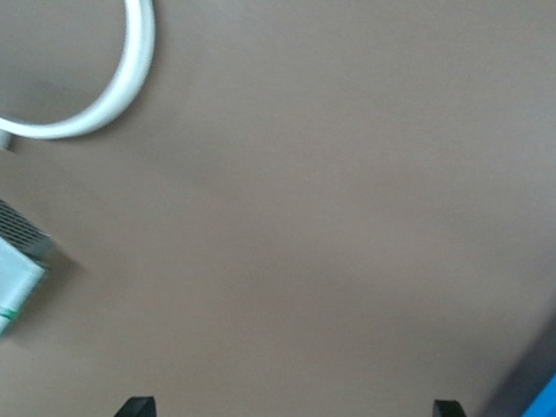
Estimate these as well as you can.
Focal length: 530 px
[request] Camera-to-point at (532, 12) range? (Unit: meters) Answer in a sentence.
[reply] As far as I can tell, the point at (532, 12) is 0.334 m from the camera.
[request] Can you estimate how far the point at (507, 4) is from the point at (74, 247)? (Unit: meters) Answer in a sentence.
[reply] Going straight from the point at (74, 247) to the point at (507, 4) covers 0.361 m.
[request] For this image, determine the depth of the point at (310, 131). (Unit: meters) Answer in a sentence.
[reply] In this image, the depth of the point at (310, 131) is roughly 0.375 m.
[request] Relative to the camera, is the point at (513, 71) nearer than the point at (64, 194)?
[reply] yes
[request] Need the farther of the point at (74, 247) and the point at (507, 4) from the camera. Answer in a sentence.
[reply] Comparing the point at (507, 4) and the point at (74, 247), the more distant object is the point at (74, 247).
